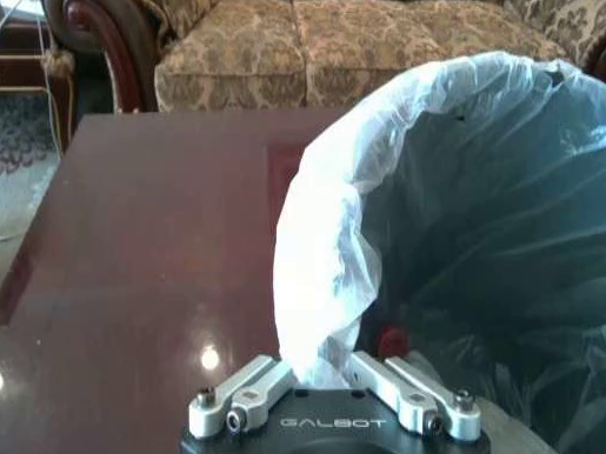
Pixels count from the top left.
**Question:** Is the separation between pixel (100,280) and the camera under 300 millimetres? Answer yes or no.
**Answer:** No

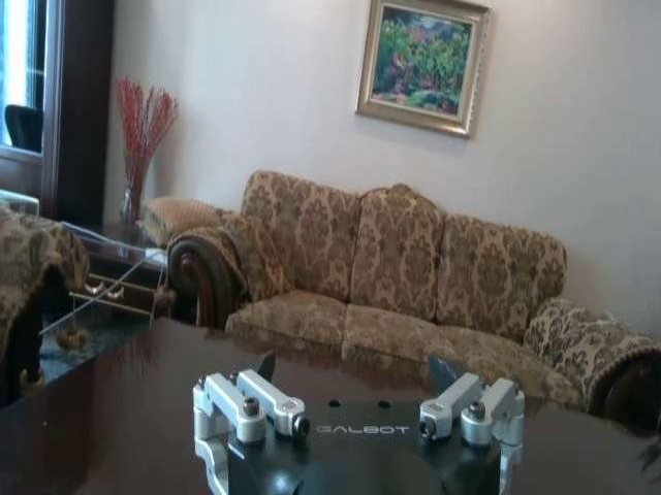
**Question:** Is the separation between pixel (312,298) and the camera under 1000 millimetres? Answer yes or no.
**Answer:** No

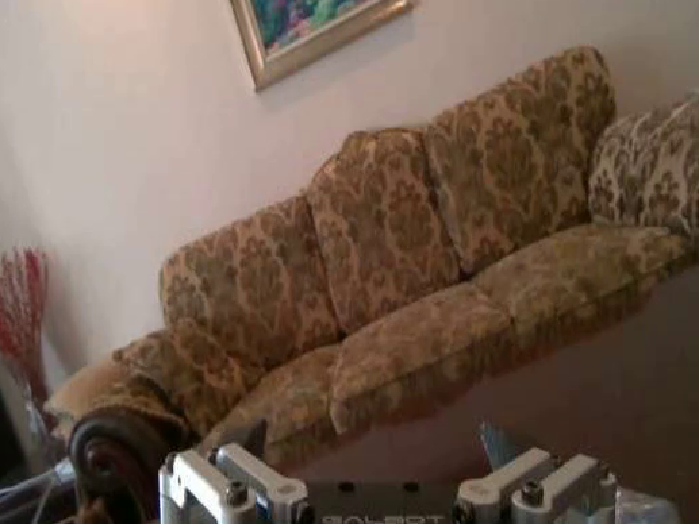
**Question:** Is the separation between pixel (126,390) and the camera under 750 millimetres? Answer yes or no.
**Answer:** No

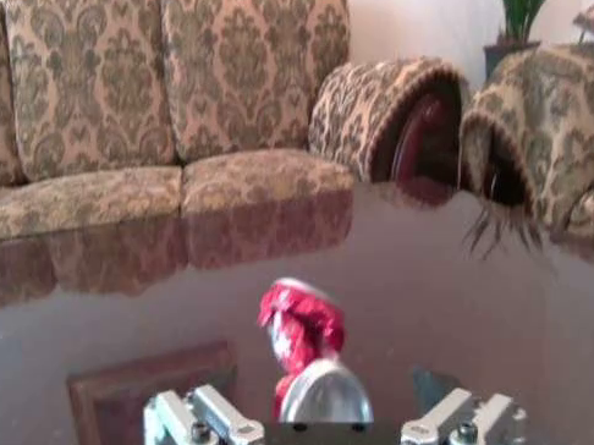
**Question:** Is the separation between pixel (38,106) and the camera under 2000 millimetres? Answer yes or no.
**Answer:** Yes

